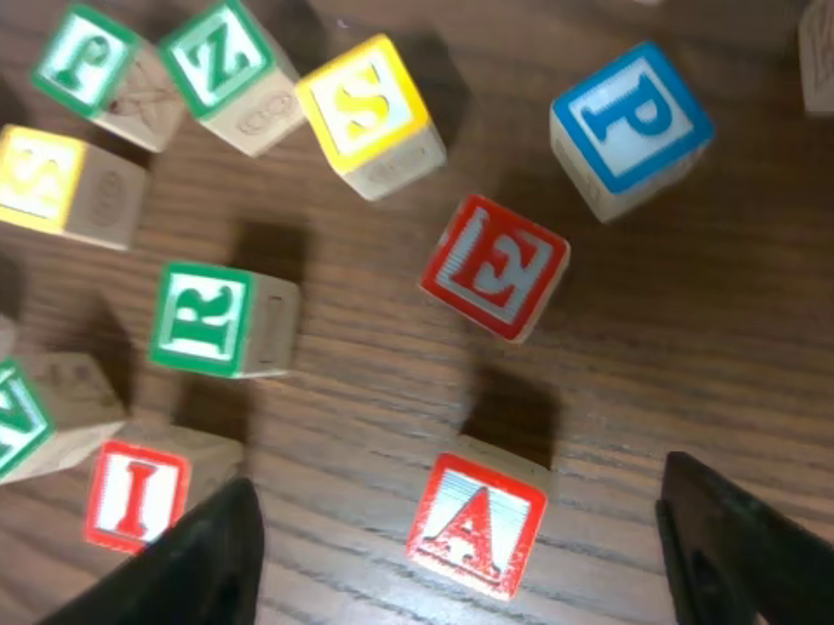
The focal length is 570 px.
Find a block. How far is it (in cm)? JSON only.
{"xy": [376, 132], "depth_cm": 15.4}
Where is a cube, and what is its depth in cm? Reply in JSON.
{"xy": [98, 72], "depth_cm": 17.2}
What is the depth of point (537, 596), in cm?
16.5
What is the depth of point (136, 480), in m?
0.159
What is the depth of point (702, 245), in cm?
16.4
